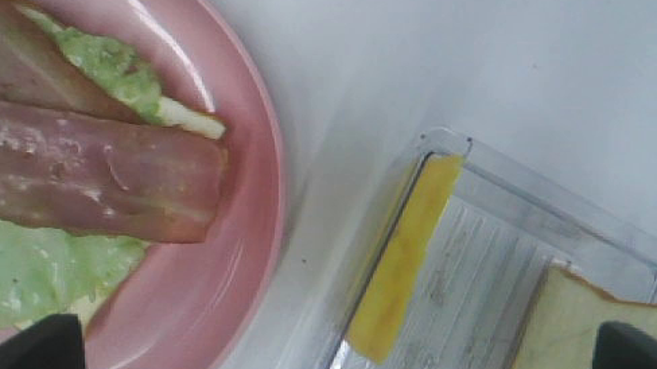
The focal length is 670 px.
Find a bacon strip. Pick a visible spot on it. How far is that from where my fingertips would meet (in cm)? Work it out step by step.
Where the fingertips would meet: at (346, 367), depth ≈ 12.0 cm
Bacon strip: at (23, 163), depth ≈ 24.5 cm
Ahead = object depth - fingertip depth = 24.5 - 12.0 = 12.5 cm
Right of the fingertips ≈ -11.6 cm
Down from the fingertips ≈ -4.2 cm
Total distance = √(ahead² + right² + down²) = √(12.5² + (-11.6)² + (-4.2)²) = 17.6 cm
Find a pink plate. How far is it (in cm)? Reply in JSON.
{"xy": [178, 314], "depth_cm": 28.5}
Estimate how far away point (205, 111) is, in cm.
28.5
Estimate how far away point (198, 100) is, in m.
0.284
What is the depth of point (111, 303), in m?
0.281
